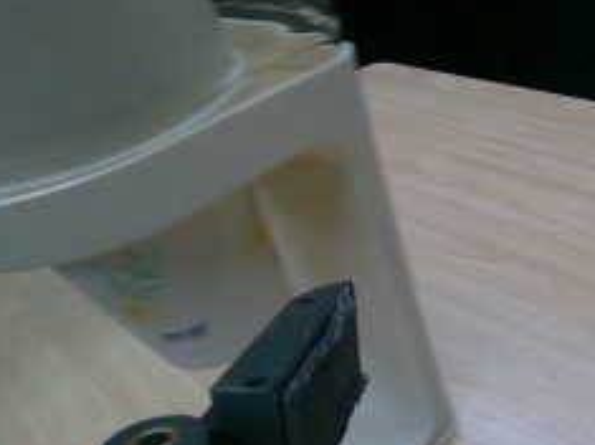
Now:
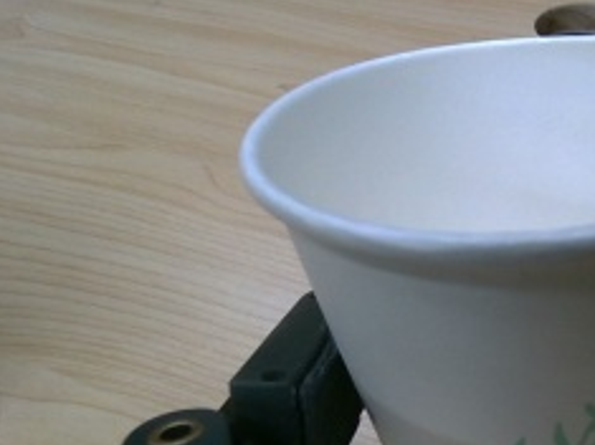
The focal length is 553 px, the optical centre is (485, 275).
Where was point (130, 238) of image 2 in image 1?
[515, 325]
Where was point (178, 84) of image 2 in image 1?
[527, 220]
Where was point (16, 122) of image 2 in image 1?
[430, 234]
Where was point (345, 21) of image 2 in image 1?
out of view
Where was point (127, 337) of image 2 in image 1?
[524, 388]
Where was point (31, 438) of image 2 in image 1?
[481, 437]
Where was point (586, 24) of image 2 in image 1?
out of view
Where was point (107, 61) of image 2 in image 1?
[477, 197]
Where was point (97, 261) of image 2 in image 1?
[497, 336]
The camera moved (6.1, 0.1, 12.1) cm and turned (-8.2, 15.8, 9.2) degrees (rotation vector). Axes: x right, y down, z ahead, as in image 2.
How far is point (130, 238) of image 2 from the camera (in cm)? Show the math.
Match in image 1: (515, 325)
Lens distortion: small
Without the rotation = (515, 325) rotated by (8.2, -15.8, -9.2) degrees = (362, 253)
Disparity in x = 362 − 130 = 232 px
Pixels from centre = 362 − 485 = -123 px
Depth = (focal length × move right − pixels from centre × move ahead) ÷ disparity = (553 × 6.1 − (-123) × 12.1) ÷ 232 = (3373.3 − (-1488.3)) ÷ 232 = 4861.6 ÷ 232 = 21.0 cm
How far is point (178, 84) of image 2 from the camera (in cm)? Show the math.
Match in image 1: (527, 220)
Lens distortion: small
Without the rotation = (527, 220) rotated by (8.2, -15.8, -9.2) degrees = (356, 143)
Disparity in x = 356 − 178 = 178 px
Pixels from centre = 356 − 485 = -129 px
Depth = (focal length × move right − pixels from centre × move ahead) ÷ disparity = (553 × 6.1 − (-129) × 12.1) ÷ 178 = (3373.3 − (-1560.9)) ÷ 178 = 4934.2 ÷ 178 = 27.7 cm
